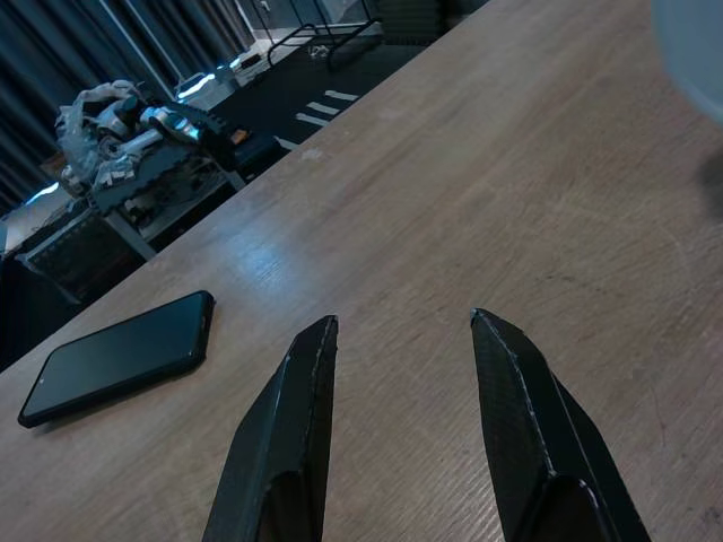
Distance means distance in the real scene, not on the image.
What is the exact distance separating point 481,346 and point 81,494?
278 mm

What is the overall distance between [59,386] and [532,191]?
354 mm

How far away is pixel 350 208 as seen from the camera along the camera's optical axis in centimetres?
36.2

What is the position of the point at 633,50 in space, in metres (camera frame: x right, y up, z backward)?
(0.200, 0.166, -0.349)

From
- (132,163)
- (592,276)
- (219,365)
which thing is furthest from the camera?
(132,163)

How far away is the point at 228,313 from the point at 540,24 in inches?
15.42

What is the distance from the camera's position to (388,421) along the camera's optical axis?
220mm

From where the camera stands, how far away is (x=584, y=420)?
73 mm

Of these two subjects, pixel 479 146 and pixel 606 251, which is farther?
pixel 479 146

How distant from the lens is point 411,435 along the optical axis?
210 millimetres

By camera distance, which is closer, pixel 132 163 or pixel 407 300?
pixel 407 300

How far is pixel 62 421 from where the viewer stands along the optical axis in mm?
320

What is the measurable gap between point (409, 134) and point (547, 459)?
1.188 feet

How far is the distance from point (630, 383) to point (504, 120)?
0.232 metres

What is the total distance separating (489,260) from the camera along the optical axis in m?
0.265

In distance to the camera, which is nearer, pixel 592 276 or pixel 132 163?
pixel 592 276

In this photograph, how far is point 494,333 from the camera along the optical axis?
9.2 cm

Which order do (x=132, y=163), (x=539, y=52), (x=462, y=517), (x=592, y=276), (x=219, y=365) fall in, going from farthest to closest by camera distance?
(x=132, y=163) > (x=539, y=52) > (x=219, y=365) > (x=592, y=276) > (x=462, y=517)

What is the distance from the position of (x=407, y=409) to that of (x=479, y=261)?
97 mm

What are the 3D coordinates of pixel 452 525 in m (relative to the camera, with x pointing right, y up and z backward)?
(0.032, -0.096, -0.175)

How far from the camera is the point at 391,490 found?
0.196m

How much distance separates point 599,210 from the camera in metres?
0.255

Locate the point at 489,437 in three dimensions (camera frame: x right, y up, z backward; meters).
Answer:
(0.025, -0.033, -0.094)
